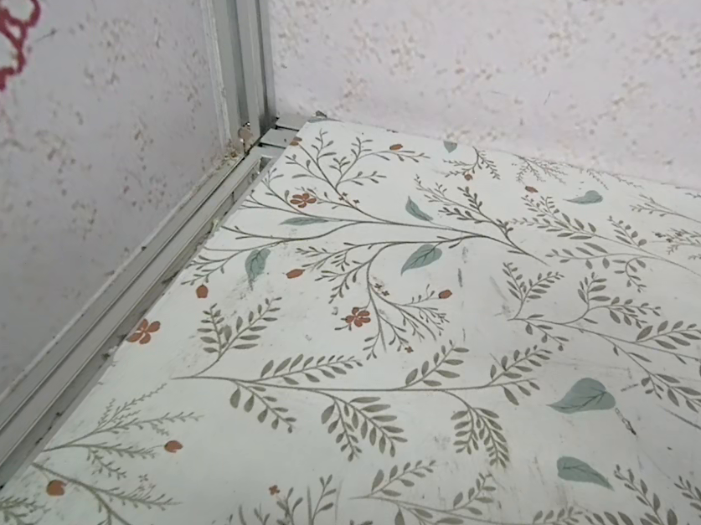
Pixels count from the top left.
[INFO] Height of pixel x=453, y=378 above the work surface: 0 millimetres
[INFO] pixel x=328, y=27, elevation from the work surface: 54 millimetres
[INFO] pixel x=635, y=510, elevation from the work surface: 0 millimetres
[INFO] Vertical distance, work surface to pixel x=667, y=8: 97 millimetres
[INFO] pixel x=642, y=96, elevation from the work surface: 41 millimetres
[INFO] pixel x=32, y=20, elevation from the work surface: 104 millimetres
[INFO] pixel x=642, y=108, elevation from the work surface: 33 millimetres
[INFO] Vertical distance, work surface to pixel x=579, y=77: 48 millimetres
